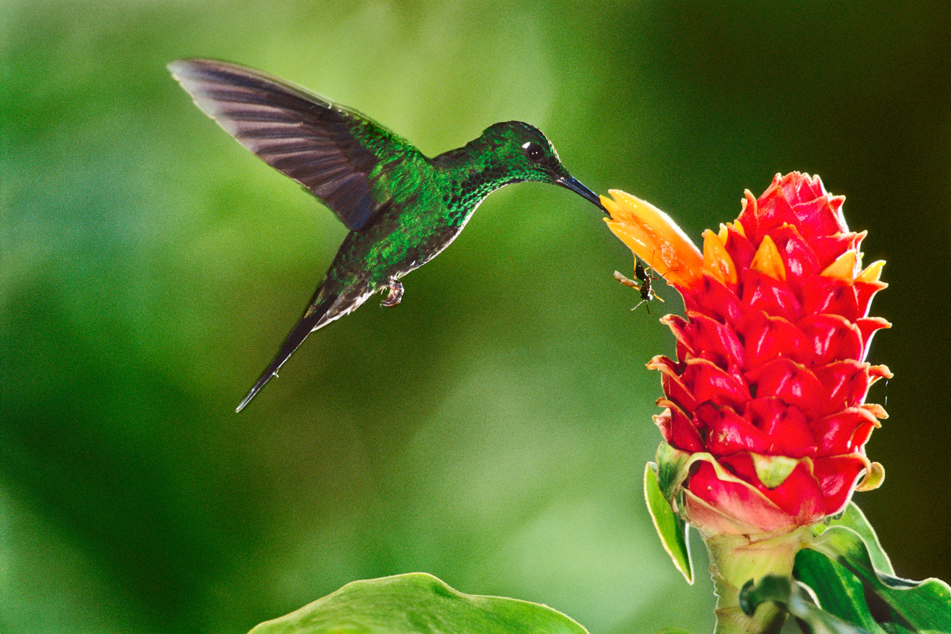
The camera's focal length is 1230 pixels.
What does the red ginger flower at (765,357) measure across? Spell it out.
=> Five centimetres
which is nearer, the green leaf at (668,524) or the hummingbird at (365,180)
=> The green leaf
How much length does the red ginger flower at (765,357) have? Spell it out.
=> Seven centimetres
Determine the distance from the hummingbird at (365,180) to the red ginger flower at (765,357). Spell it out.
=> Thirteen centimetres
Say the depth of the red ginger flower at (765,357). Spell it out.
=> Twenty-four centimetres
